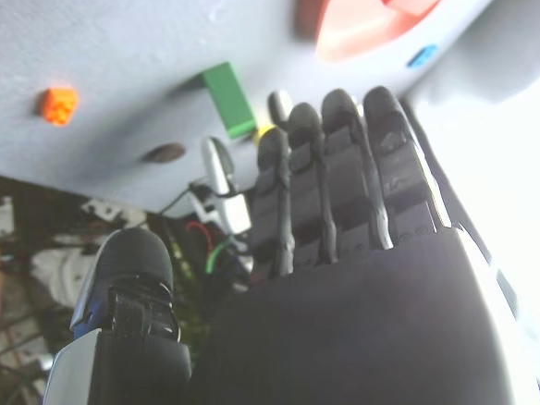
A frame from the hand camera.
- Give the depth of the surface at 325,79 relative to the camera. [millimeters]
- 402 mm
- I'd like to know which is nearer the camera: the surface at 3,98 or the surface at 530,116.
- the surface at 3,98
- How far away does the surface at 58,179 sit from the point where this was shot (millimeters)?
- 377 mm
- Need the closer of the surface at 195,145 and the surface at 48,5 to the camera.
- the surface at 48,5
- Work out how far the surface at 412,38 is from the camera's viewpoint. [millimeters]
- 390 mm
